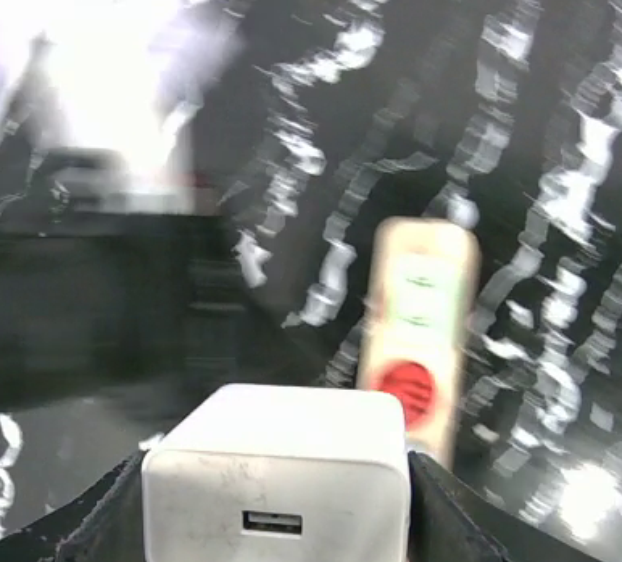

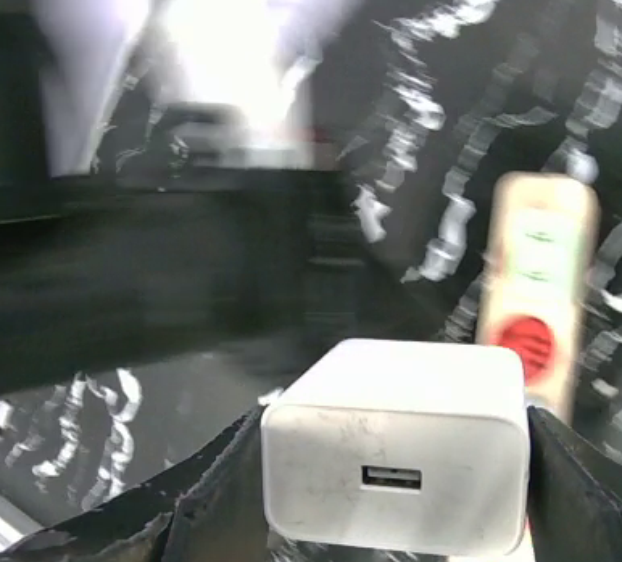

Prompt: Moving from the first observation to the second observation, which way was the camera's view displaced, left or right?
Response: left

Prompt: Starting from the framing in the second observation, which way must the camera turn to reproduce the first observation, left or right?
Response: right

